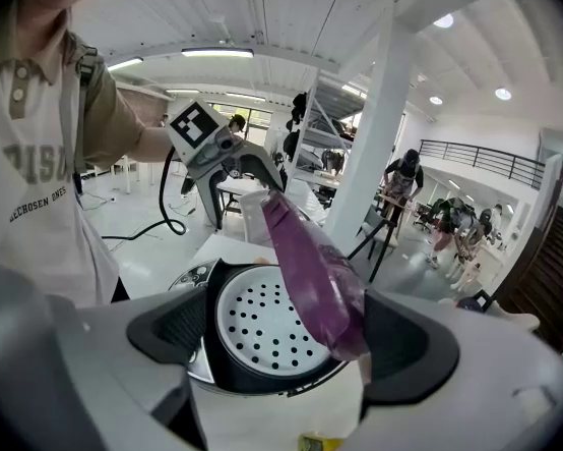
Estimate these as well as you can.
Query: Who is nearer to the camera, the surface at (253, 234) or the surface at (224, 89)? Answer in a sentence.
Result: From the camera's viewpoint, the closer of the surface at (253, 234) and the surface at (224, 89) is the surface at (253, 234).
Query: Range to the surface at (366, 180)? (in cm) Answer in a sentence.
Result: The estimated depth of the surface at (366, 180) from the camera is 105 cm.
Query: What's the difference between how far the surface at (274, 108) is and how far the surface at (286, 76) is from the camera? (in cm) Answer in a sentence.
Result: In this image, the surface at (274, 108) is behind the surface at (286, 76) by roughly 215 cm.
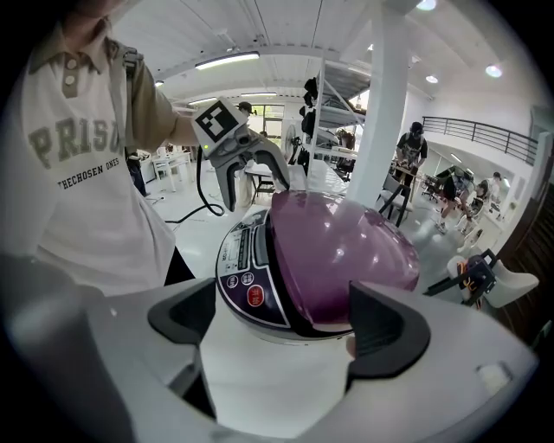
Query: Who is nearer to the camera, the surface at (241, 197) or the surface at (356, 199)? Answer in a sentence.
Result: From the camera's viewpoint, the closer of the surface at (241, 197) and the surface at (356, 199) is the surface at (356, 199).
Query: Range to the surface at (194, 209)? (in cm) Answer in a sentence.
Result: The estimated depth of the surface at (194, 209) from the camera is 206 cm.
